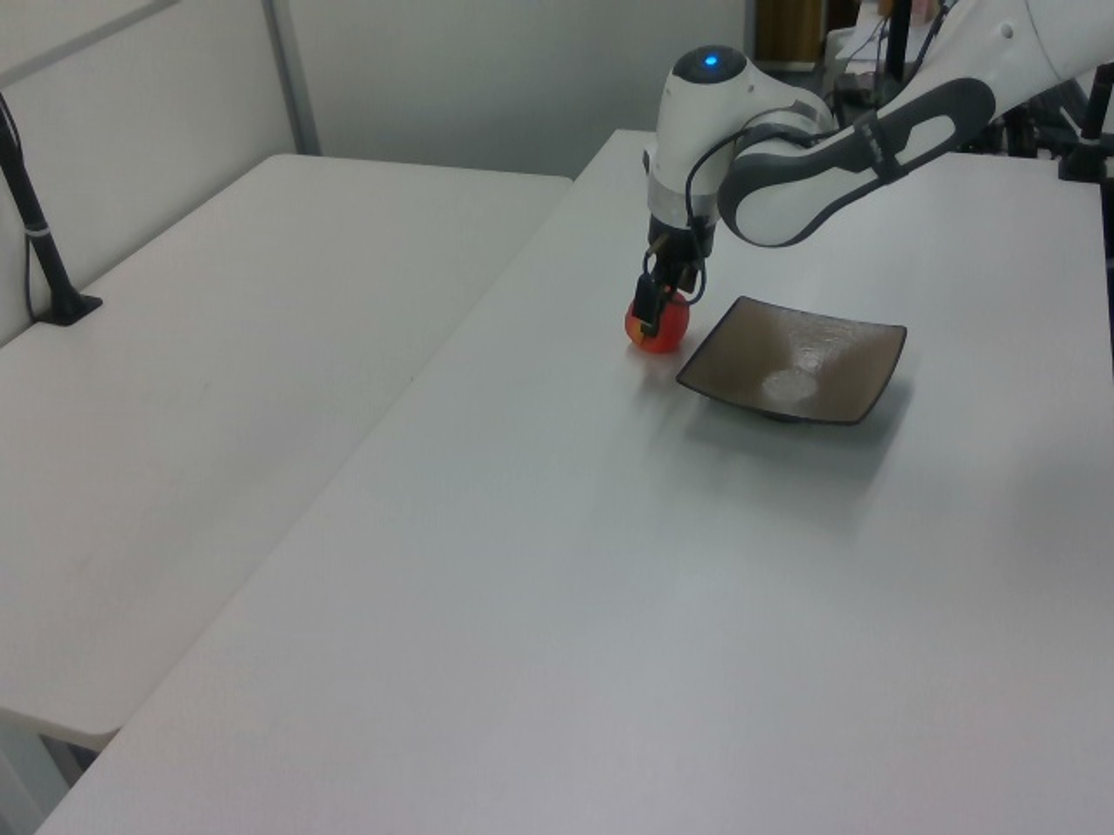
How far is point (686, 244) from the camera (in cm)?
117.5
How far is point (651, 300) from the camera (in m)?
1.208
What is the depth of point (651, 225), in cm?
119.2
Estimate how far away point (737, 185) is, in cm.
100.8
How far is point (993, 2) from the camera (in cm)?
90.5
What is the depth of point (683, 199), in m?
1.119
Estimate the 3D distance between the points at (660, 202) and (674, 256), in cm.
7.4
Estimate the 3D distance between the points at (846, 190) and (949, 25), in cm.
16.3
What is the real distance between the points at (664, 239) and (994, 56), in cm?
39.2
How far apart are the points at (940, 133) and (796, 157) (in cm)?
12.7
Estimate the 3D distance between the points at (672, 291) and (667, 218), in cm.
10.9
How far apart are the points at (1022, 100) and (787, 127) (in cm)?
20.8
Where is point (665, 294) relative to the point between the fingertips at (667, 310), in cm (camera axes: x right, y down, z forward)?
-1.0, -1.1, -7.6
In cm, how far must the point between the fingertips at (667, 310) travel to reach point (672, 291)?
8.1
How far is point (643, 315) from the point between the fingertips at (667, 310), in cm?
8.9
